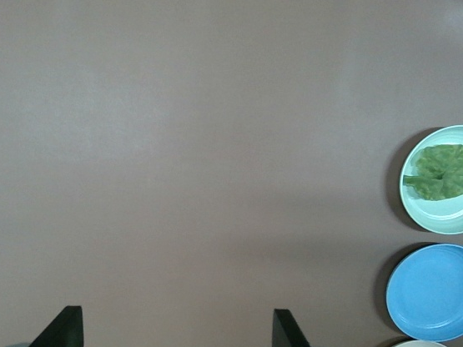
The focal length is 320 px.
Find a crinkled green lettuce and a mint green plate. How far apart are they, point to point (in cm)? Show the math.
Crinkled green lettuce: pixel (438, 181), depth ≈ 58.1 cm
Mint green plate: pixel (440, 217), depth ≈ 60.6 cm
Gap across the image ≈ 7.0 cm
Depth gap = 60.6 - 58.1 = 2.5 cm
Total distance = sqrt(gap across the image^2 + depth gap^2) = sqrt(7.0^2 + 2.5^2) = 7.4 cm
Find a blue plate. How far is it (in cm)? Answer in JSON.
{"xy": [425, 288], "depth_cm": 62.8}
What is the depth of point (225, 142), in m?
0.601
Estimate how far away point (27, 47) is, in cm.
58.4
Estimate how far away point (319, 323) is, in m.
0.649
